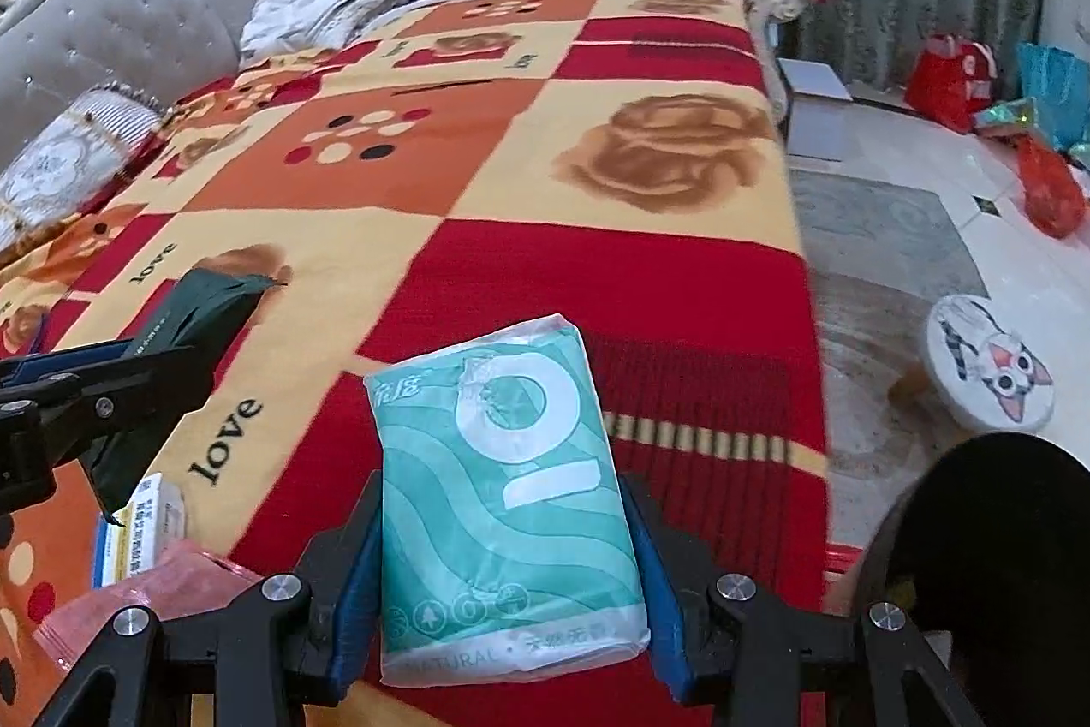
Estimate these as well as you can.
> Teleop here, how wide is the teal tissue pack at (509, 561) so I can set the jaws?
4.6 cm
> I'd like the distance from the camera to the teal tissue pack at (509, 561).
8.9 cm
